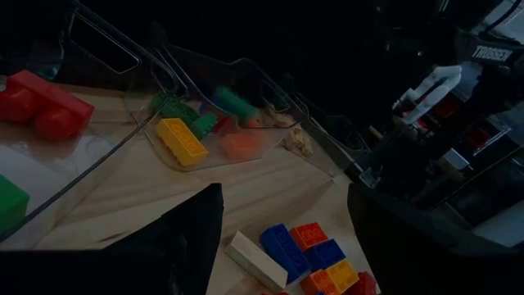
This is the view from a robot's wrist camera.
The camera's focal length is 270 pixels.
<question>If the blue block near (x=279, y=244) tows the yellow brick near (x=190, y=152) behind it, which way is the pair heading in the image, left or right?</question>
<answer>right</answer>
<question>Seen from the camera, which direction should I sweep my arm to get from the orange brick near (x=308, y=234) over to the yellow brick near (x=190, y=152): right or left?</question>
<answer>left</answer>
